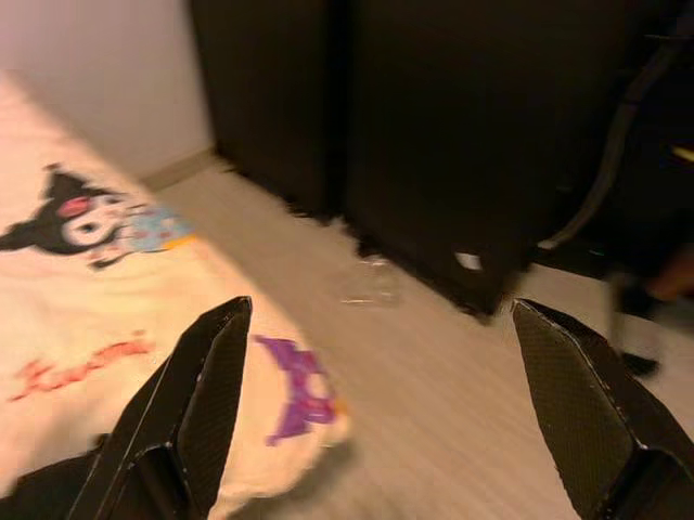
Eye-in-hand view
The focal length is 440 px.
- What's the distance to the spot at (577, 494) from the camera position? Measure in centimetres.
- Roughly 8.3 centimetres
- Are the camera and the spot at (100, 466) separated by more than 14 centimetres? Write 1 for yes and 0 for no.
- 0
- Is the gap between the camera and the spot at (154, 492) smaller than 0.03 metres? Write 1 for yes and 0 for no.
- 0
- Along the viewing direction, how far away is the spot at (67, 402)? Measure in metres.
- Roughly 0.446 metres
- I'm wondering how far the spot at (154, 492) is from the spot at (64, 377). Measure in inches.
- Roughly 18.7 inches
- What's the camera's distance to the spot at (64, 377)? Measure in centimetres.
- Roughly 45.6 centimetres
